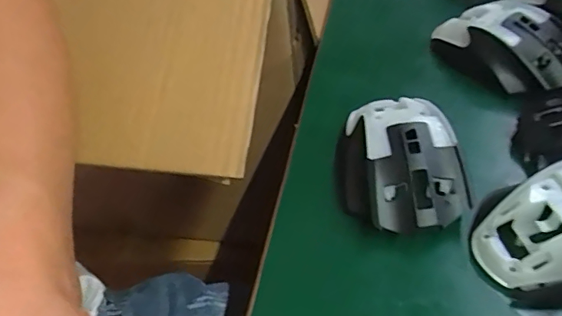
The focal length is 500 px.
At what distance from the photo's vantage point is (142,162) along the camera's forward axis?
34.2cm

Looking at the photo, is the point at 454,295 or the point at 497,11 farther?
the point at 497,11

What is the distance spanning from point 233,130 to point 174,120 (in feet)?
0.142

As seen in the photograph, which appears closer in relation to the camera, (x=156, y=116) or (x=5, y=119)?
(x=5, y=119)

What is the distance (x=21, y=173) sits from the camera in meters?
0.203

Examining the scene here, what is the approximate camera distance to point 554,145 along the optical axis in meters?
0.292

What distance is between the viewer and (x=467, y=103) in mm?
360

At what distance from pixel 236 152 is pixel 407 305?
0.151 m

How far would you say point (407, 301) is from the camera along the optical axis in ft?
0.821

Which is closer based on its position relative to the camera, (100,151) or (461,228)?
(461,228)

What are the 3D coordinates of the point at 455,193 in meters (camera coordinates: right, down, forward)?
(0.099, 0.020, 0.273)

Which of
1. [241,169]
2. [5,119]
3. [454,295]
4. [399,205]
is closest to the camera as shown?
[5,119]

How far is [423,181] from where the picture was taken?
274mm

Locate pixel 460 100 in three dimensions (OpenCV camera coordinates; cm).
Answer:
(13.4, -4.4, 36.5)

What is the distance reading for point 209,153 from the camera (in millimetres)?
338

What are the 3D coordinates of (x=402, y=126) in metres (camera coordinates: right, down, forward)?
(0.072, -0.019, 0.290)

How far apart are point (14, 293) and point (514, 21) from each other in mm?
343

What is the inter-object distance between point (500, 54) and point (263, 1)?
176mm

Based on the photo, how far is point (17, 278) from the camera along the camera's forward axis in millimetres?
174

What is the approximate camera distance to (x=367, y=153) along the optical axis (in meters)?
0.286

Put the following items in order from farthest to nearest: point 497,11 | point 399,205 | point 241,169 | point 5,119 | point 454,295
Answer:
point 497,11 → point 241,169 → point 399,205 → point 454,295 → point 5,119

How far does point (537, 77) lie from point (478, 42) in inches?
1.99

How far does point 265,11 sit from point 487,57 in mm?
166
